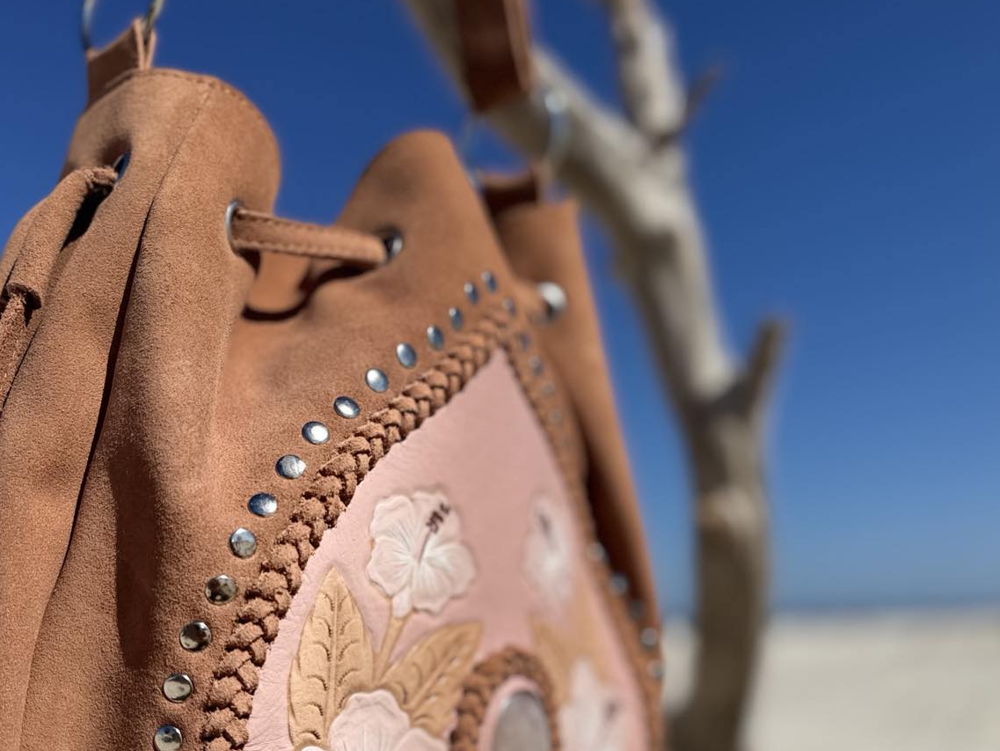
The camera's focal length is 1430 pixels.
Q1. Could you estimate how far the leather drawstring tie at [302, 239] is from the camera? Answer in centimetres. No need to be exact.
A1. 37 centimetres

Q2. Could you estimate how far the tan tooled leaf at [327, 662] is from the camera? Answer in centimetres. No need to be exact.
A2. 35 centimetres

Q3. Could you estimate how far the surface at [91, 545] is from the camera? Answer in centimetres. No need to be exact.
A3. 32 centimetres

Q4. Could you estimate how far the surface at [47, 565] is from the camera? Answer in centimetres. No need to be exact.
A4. 32 centimetres

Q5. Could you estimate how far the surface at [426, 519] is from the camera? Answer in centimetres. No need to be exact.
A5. 38 centimetres

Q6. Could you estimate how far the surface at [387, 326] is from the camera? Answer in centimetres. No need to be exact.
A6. 38 centimetres

